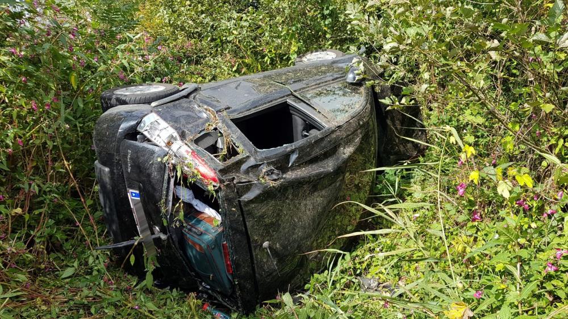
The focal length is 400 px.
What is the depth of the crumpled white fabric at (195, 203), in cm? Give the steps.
Endpoints: (174, 188), (221, 218)
True span ≈ 39.1 cm
Span in the image = √((221 − 174)² + (218 − 188)²) = 56 px
Depth = focal length × true span / span in the image = 400 × 39.1 / 56 = 279.3 cm
